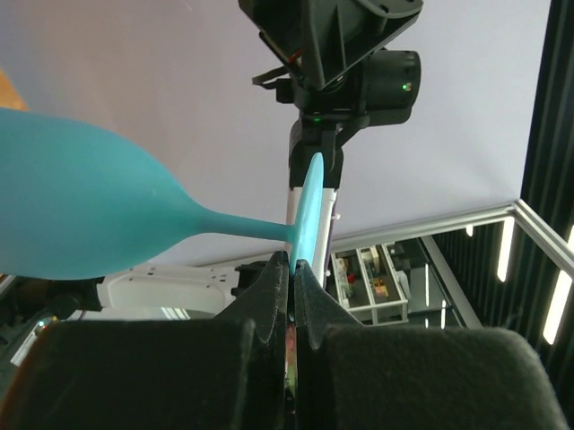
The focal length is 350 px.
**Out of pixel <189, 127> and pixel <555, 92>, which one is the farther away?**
Pixel <555, 92>

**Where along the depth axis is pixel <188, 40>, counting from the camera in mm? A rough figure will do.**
Roughly 614 millimetres

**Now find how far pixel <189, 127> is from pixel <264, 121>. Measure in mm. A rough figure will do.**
Roughly 151 millimetres

